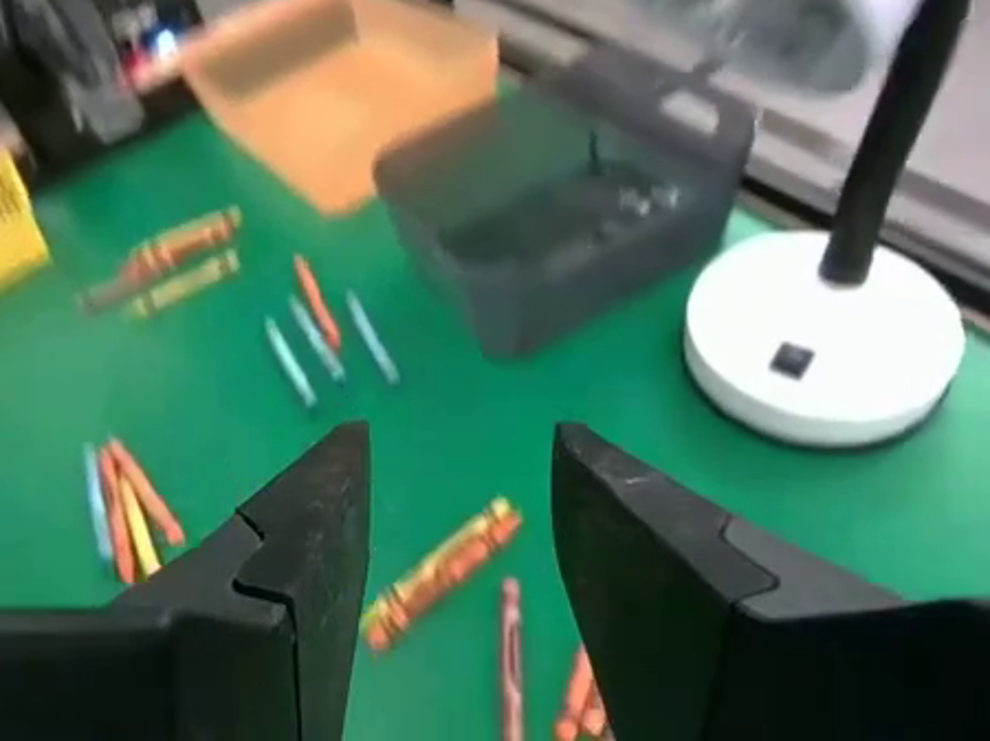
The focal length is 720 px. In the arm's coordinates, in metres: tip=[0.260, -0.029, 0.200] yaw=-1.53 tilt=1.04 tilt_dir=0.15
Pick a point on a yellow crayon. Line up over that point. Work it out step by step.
Yellow crayon: at (179, 289)
Going straight down, the gripper lands at: (532, 727)
Offset right in the image ≈ -0.195 m
Offset up in the image ≈ 0.251 m
Image right, in the arm's axes = (cos(yaw), sin(yaw)) = (cos(-1.53), sin(-1.53)) = (0.041, -0.999)
Image up, in the arm's axes = (-sin(yaw), cos(yaw)) = (0.999, 0.041)
Move = offset right × image right + offset up × image up = -0.195 × (0.041, -0.999) + 0.251 × (0.999, 0.041) = (0.243, 0.205) m
Target = tip + move = (0.260, -0.029) + (0.243, 0.205) = (0.503, 0.176) m
Distance to move = √(0.243² + 0.205²) = 0.318 m
Lined up to begin with (within 0.02 m)? 0.318 ≥ 0.02, so no
